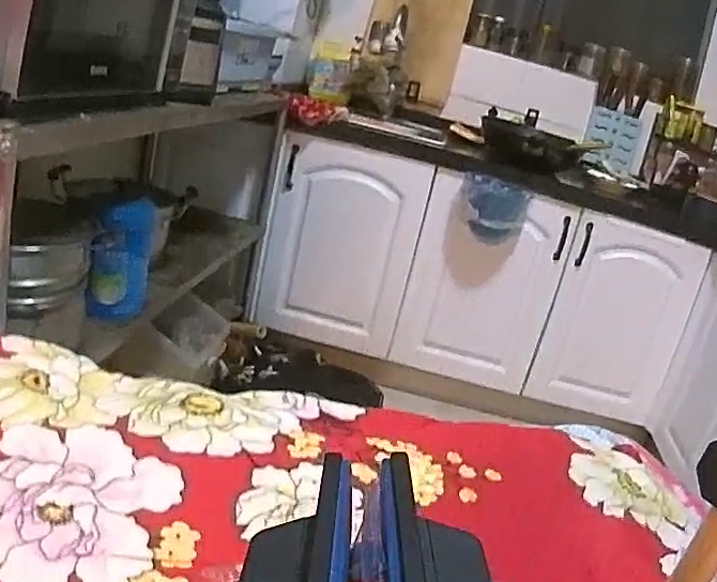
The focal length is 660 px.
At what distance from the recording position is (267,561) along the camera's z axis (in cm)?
8.9

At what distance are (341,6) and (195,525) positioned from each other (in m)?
2.016

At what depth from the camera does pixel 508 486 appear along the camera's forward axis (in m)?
0.567

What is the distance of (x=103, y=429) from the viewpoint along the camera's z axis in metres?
0.488

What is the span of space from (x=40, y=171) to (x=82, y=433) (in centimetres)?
91.0

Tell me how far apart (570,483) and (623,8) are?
2.056 m

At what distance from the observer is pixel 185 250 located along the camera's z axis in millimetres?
1460

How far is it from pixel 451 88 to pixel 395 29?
15.83 inches

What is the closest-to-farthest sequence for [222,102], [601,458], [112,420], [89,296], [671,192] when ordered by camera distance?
[112,420] < [601,458] < [89,296] < [222,102] < [671,192]

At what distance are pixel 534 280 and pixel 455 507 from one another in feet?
4.333

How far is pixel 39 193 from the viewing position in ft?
3.782

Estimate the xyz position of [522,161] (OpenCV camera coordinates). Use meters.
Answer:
(0.438, -0.350, 1.712)

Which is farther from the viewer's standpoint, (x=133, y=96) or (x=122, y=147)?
(x=122, y=147)

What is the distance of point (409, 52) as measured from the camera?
2.104 metres

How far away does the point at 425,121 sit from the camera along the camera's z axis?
6.861ft

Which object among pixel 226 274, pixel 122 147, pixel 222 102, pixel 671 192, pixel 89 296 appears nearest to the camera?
pixel 89 296

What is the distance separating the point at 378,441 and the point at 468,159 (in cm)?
123.9

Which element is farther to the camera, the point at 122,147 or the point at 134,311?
the point at 122,147

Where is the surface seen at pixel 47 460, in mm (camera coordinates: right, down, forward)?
(-230, 123, 438)

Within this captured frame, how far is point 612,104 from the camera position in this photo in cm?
210.8

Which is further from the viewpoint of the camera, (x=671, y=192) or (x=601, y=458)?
(x=671, y=192)

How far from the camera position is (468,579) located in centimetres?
8.2

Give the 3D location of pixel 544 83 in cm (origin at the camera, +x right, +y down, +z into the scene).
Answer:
(62.9, -70.9, 211.6)
